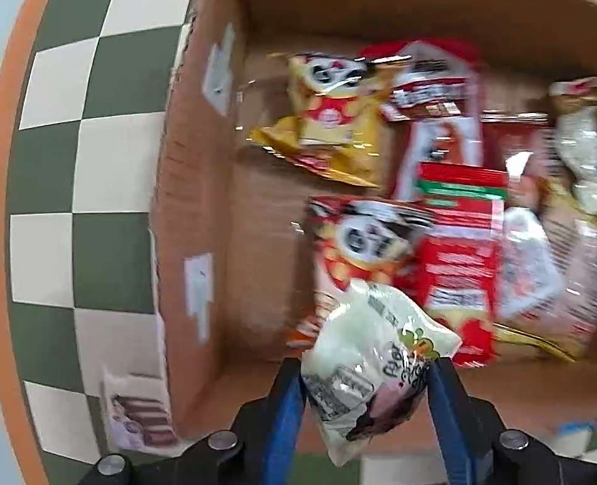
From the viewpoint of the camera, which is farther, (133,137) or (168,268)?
(133,137)

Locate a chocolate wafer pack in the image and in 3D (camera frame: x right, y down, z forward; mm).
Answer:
[138, 405], at (-116, 109, 234)

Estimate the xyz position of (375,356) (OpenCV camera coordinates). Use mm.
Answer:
(23, 35, 112)

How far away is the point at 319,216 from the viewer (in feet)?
0.749

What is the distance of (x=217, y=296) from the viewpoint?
22.9 centimetres

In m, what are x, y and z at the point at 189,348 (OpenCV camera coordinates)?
(-0.055, 0.051, 0.180)

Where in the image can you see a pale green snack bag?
[372, 374]

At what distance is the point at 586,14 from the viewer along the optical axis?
0.146m

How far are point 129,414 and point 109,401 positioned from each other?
0.057 feet

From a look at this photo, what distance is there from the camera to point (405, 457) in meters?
0.258

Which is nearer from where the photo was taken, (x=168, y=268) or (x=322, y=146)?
(x=168, y=268)

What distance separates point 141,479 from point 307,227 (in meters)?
0.191

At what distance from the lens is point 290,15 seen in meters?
0.216

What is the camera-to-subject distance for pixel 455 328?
0.216 metres

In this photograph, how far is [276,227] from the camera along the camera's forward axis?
247 millimetres

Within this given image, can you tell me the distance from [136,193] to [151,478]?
217 mm

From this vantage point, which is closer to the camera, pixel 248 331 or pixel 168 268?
pixel 168 268

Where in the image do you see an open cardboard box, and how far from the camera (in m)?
(213, 280), 0.220 m

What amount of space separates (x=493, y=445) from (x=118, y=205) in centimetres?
26.4

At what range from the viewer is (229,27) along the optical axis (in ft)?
0.627
